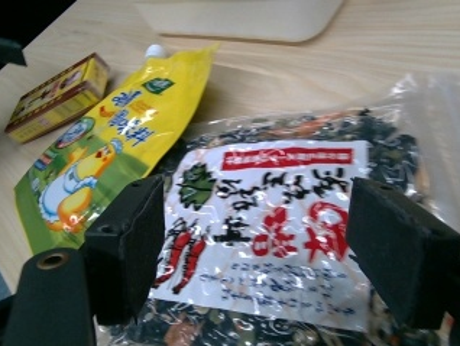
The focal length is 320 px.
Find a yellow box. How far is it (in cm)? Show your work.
Position in the image: (55, 103)
Endpoints: (6, 133), (109, 71)
Size in pixels = sqrt((109 - 6)**2 + (133 - 71)**2) = 120 px
Physical size ~ 13.2 cm
Distance from the camera = focal length * physical size / size in pixels = 320 * 13.2 / 120 = 35.2 cm
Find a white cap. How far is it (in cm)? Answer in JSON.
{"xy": [156, 52], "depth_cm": 31.1}
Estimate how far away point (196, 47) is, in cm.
31.8
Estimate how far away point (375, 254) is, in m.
0.085
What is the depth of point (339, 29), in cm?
24.7
